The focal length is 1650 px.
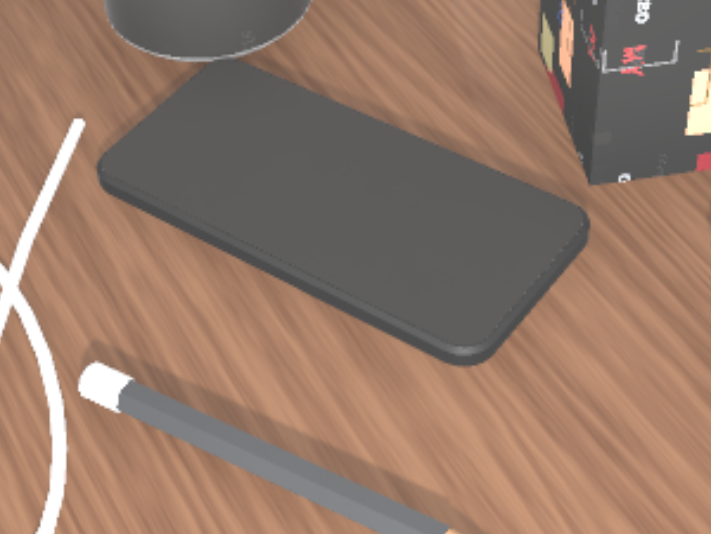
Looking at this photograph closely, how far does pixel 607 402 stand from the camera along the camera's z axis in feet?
1.488

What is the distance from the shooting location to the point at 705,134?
0.504m

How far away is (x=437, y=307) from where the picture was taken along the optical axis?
1.538 feet

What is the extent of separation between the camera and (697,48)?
479mm

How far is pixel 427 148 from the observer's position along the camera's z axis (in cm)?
51.5

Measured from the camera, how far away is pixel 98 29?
0.577 metres

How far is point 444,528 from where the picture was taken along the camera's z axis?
41.5 cm

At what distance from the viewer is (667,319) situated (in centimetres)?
47.4
